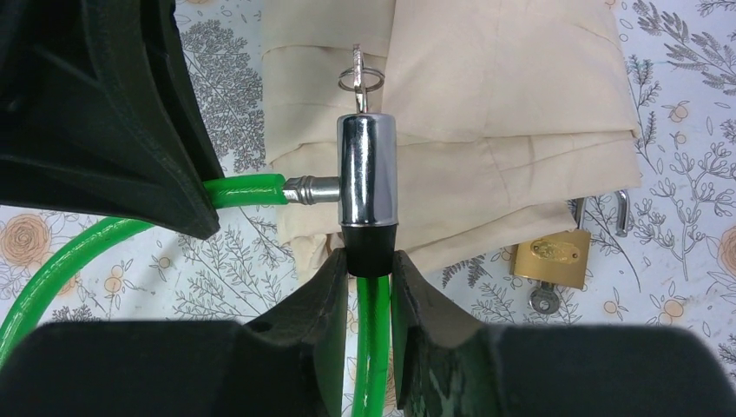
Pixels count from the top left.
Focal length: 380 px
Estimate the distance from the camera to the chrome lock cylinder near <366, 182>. About 129 mm from the camera.
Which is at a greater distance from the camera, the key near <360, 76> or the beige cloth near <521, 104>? The beige cloth.
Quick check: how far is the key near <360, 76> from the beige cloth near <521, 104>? Roughly 130 mm.
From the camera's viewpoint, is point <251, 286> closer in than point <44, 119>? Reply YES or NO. NO.
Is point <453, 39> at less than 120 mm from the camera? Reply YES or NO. NO.
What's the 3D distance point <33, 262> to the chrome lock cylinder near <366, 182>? Estimated: 300 mm.
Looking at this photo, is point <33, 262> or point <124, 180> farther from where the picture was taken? Point <33, 262> is more distant.
